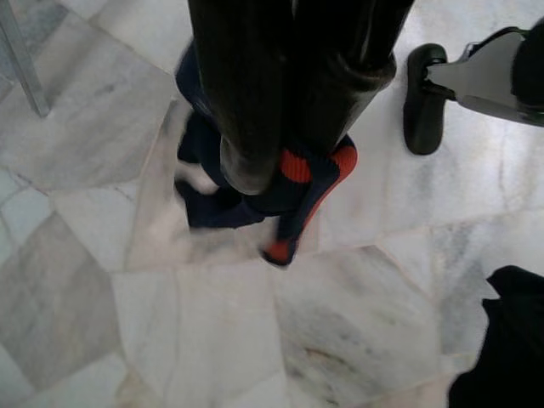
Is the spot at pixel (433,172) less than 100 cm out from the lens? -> yes
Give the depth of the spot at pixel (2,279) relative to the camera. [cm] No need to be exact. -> 61 cm
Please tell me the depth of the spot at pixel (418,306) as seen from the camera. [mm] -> 624 mm
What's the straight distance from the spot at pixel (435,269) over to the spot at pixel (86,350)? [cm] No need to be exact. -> 67 cm
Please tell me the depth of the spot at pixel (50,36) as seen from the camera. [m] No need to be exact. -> 0.57 m
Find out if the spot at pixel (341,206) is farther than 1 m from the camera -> no
